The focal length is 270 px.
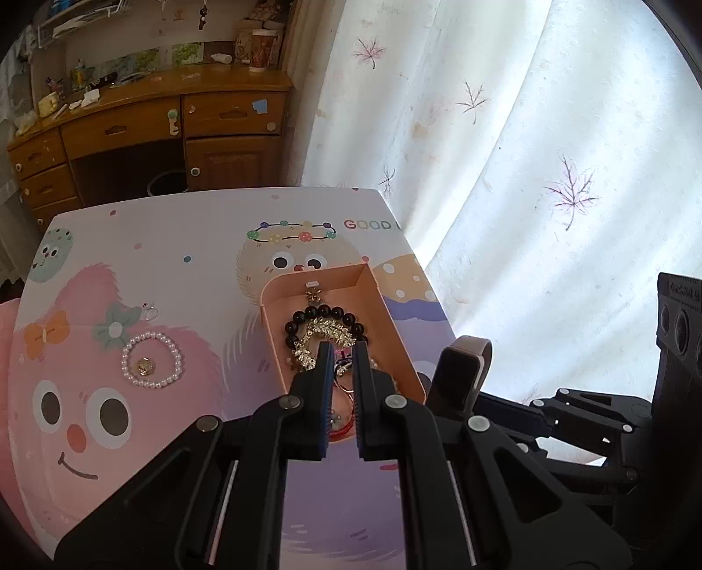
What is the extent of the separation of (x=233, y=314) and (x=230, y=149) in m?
0.735

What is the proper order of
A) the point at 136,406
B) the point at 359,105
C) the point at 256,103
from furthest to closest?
1. the point at 256,103
2. the point at 359,105
3. the point at 136,406

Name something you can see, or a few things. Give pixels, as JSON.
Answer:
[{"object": "thin ring", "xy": [343, 367]}]

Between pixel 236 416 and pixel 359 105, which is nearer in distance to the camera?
pixel 236 416

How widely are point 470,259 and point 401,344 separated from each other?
130 millimetres

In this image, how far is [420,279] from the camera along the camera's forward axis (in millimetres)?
399

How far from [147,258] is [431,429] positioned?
0.385 meters

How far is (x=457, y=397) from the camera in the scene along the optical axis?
12.3 centimetres

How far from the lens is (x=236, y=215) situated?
1.266ft

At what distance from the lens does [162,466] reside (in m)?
0.045

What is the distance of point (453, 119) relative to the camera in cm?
30.9

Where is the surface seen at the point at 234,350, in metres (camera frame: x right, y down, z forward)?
(-0.120, 0.083, 0.268)

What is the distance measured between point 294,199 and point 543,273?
386 mm

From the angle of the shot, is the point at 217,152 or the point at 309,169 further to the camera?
the point at 217,152

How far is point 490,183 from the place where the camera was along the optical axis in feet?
0.786

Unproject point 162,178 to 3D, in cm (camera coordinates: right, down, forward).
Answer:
(-85.3, -45.2, 100.1)

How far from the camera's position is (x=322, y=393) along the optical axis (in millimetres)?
85

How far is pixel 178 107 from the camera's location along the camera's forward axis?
1.953 ft
